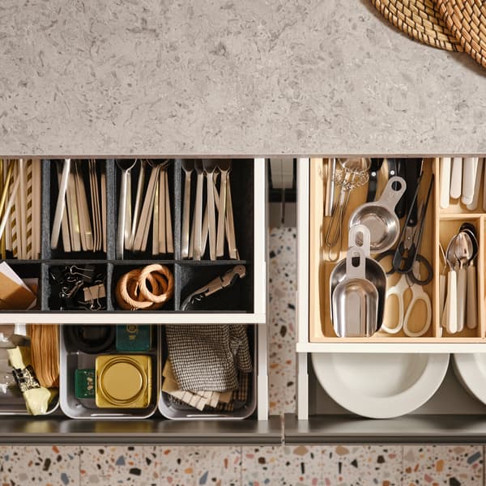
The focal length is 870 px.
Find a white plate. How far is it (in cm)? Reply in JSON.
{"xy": [380, 381], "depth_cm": 157.4}
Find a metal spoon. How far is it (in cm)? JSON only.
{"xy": [471, 279], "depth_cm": 151.1}
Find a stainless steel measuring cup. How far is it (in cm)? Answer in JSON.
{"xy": [355, 300], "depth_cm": 148.5}
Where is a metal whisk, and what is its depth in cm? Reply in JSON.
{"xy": [346, 185], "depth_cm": 153.4}
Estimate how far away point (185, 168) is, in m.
1.590
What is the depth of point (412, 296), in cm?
152.9
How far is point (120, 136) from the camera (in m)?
0.790
